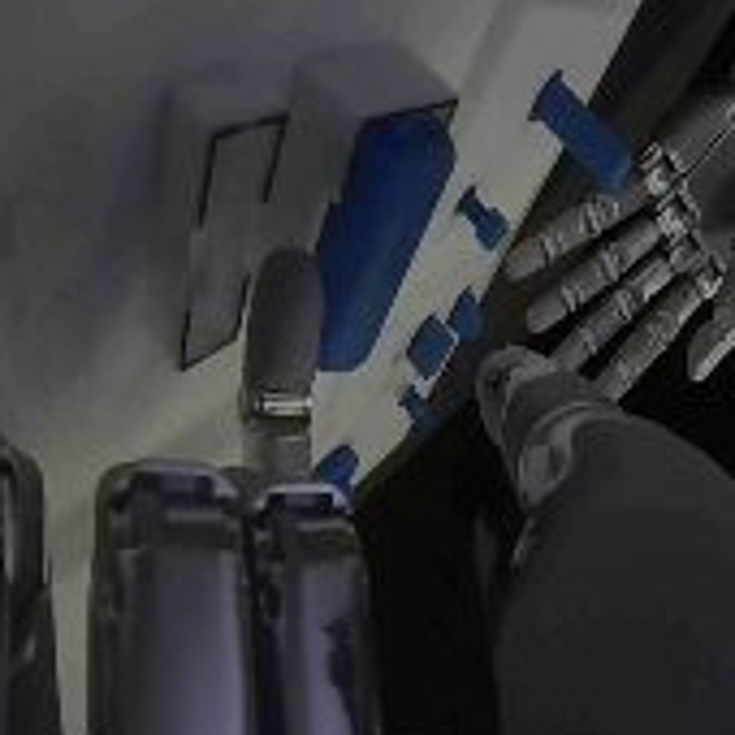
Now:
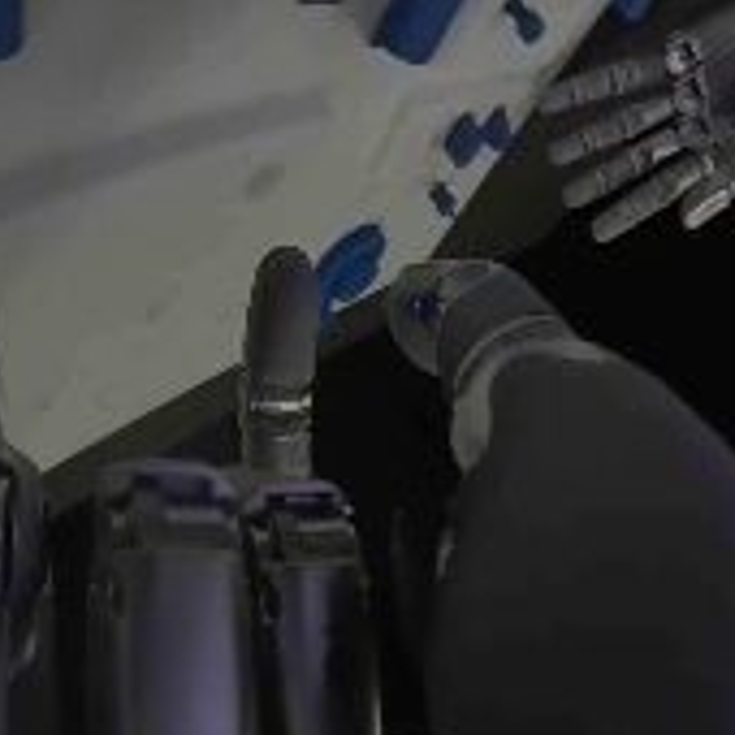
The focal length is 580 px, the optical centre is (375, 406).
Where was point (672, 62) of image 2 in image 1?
[652, 184]
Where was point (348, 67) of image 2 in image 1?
hidden
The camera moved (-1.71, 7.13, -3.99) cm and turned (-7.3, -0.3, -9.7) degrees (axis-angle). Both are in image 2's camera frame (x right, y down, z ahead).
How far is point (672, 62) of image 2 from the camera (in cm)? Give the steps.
In image 1: (652, 184)
Lens distortion: too large to triangulate
Depth by eye ~ 33.2 cm
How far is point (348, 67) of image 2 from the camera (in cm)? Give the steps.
In image 1: hidden, so can't triangulate
Depth by eye ~ 22.0 cm
